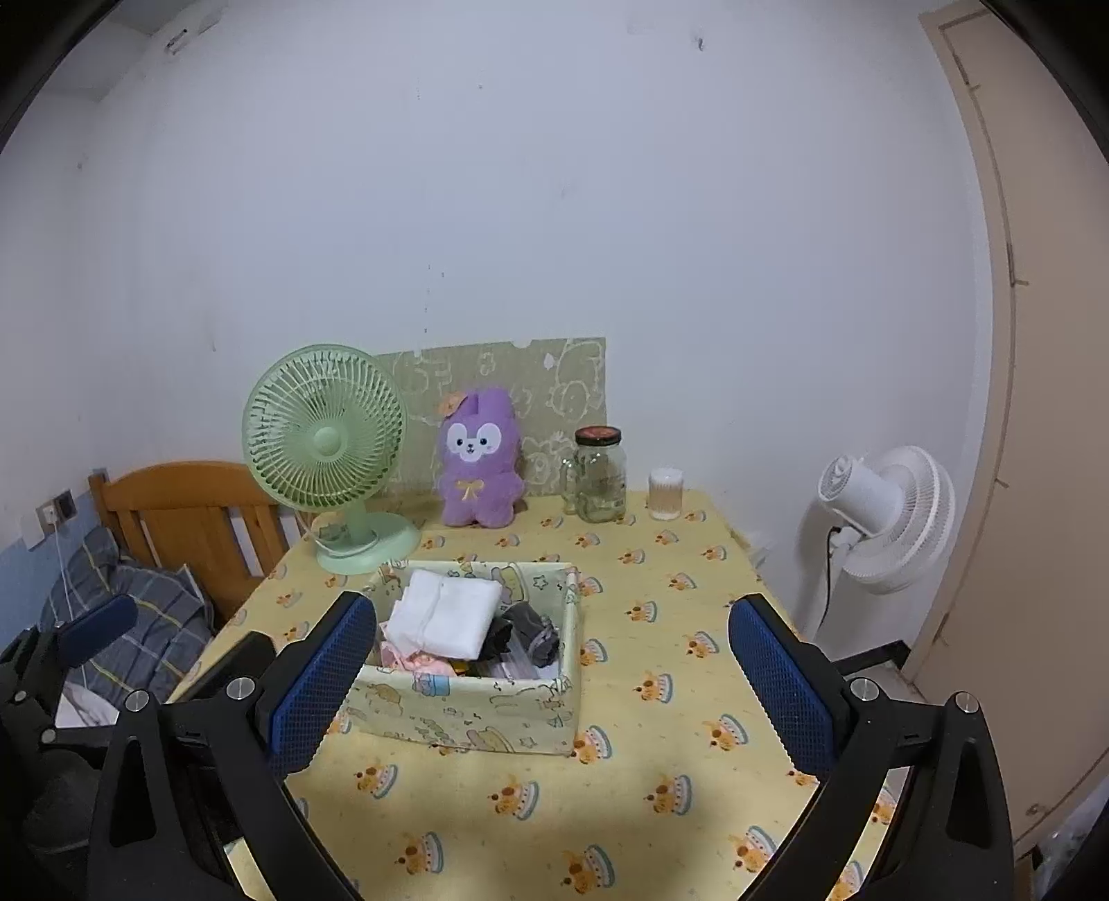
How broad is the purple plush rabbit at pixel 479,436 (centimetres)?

Approximately 11.9 cm

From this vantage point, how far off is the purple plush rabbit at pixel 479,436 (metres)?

Approximately 0.661 m

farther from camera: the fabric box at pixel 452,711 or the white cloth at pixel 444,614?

The white cloth

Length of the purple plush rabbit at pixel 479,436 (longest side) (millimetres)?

Approximately 220 mm

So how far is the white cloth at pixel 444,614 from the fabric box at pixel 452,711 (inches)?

Approximately 3.2 in

